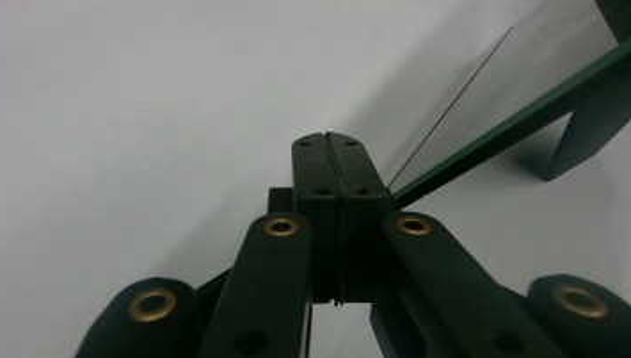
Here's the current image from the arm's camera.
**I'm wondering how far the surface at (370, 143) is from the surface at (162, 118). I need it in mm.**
93 mm

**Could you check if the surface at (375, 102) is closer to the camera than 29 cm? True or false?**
True

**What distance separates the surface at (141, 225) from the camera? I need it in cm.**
13.2 cm

